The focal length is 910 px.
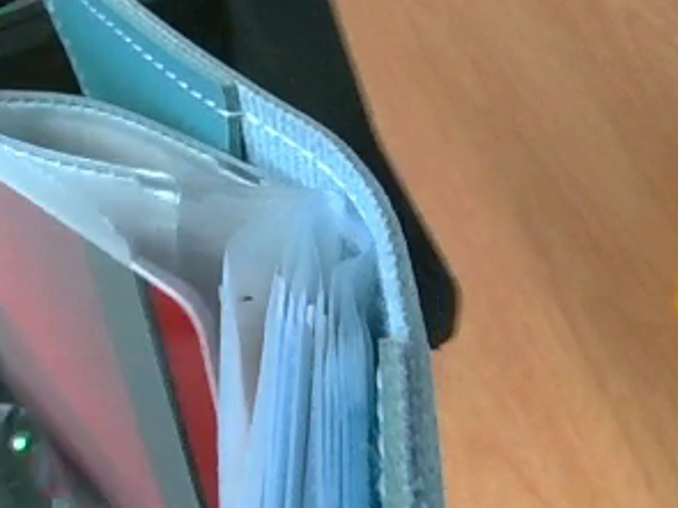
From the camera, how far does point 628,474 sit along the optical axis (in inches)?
16.77

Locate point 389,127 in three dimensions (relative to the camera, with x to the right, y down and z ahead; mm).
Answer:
(32, -79, 582)

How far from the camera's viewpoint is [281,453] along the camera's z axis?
7.0 cm

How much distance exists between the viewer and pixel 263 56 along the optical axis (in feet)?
0.562

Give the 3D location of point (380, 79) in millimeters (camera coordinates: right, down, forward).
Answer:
(27, -114, 605)

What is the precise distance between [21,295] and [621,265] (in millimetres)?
405

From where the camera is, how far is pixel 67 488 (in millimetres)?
156

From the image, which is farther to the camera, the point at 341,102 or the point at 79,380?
the point at 341,102

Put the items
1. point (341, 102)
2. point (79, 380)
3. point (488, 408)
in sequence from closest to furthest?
1. point (79, 380)
2. point (341, 102)
3. point (488, 408)

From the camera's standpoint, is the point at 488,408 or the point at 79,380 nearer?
the point at 79,380

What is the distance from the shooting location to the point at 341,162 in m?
0.093

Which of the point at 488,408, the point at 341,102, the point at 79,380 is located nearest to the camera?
the point at 79,380

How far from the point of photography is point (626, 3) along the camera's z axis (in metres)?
0.572

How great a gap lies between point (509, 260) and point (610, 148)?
89 millimetres

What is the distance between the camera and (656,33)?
1.816 ft

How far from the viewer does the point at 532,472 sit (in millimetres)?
441

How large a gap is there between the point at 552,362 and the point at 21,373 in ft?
1.184

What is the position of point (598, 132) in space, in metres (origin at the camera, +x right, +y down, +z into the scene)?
(0.150, -0.070, 0.530)

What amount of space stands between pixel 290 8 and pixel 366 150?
1.28 inches

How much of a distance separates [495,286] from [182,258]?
41.7cm

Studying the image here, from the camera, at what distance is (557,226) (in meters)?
0.508

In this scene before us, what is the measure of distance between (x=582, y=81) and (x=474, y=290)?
0.150 metres

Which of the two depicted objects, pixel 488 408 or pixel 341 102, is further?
pixel 488 408
